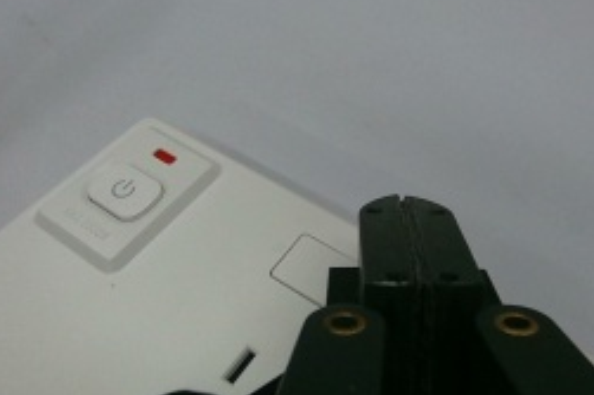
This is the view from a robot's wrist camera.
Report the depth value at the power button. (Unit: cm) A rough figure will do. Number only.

13

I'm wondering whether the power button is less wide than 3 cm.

yes

